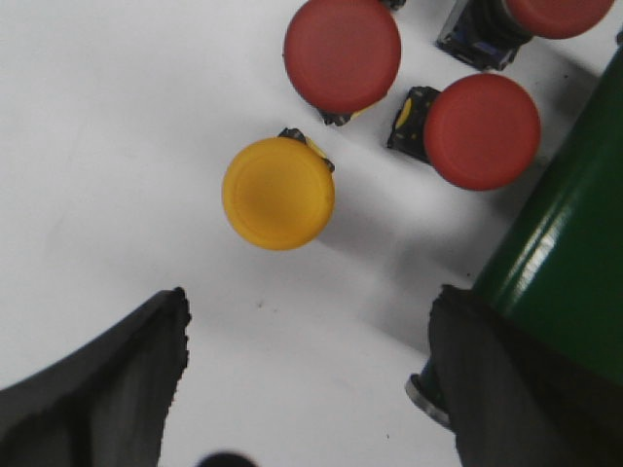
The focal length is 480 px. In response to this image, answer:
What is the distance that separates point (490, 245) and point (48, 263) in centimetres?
22.0

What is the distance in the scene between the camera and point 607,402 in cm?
7.0

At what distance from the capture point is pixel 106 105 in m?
0.227

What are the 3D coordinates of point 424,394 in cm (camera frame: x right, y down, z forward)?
(4.3, 6.9, 18.2)

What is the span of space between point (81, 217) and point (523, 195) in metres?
0.218

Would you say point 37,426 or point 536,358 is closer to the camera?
point 37,426

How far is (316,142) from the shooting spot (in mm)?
232

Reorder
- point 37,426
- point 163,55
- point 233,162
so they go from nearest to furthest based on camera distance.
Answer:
point 37,426 < point 233,162 < point 163,55

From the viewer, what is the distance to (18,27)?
22.1 centimetres

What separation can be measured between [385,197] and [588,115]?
0.309 feet

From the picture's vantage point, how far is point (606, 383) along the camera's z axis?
0.077m

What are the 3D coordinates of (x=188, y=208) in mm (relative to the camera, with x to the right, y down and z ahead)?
(-61, -2, 235)

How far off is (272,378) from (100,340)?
172 mm

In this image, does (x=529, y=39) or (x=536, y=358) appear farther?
(x=529, y=39)

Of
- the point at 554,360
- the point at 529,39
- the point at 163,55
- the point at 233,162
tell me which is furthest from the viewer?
the point at 163,55

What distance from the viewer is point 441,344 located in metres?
0.119

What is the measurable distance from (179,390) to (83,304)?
66 mm

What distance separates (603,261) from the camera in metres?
0.172

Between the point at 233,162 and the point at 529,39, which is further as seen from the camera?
the point at 529,39

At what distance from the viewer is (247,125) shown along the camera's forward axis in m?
0.230

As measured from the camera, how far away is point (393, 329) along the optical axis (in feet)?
0.810

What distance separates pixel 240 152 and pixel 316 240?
0.299 feet

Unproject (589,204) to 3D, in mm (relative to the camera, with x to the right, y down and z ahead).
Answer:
(97, -2, 169)
